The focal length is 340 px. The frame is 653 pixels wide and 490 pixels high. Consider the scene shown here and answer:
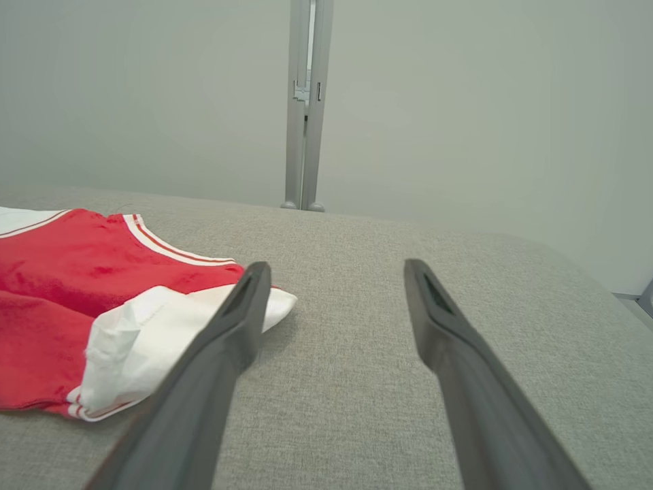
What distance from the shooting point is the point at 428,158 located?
739 mm

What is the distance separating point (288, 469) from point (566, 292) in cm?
34.9

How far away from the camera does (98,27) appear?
0.621 meters

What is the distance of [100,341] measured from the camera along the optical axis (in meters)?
0.167

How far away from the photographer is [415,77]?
658mm

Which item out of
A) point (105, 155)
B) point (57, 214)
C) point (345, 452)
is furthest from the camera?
point (105, 155)

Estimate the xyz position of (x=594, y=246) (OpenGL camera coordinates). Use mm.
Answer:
(678, -4, -838)

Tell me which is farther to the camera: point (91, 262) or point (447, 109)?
point (447, 109)

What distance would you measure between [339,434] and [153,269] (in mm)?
210

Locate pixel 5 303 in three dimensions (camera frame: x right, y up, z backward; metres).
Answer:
(-0.214, -0.039, -0.215)

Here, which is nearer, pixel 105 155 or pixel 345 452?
pixel 345 452

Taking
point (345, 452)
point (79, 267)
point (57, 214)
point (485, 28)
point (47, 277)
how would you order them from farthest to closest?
1. point (485, 28)
2. point (57, 214)
3. point (79, 267)
4. point (47, 277)
5. point (345, 452)

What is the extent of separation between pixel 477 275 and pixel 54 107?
88.6cm

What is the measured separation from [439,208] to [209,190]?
21.50 inches

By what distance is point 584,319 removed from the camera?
12.97 inches

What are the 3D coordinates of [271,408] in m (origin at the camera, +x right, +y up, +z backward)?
(-0.034, -0.103, -0.210)

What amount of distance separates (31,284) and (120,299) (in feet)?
0.222

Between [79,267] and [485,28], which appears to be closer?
[79,267]

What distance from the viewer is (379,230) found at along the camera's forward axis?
1.444 ft

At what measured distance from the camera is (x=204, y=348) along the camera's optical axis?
75 millimetres

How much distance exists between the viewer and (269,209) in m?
0.469

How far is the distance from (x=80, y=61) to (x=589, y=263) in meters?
1.273

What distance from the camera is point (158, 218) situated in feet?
1.300
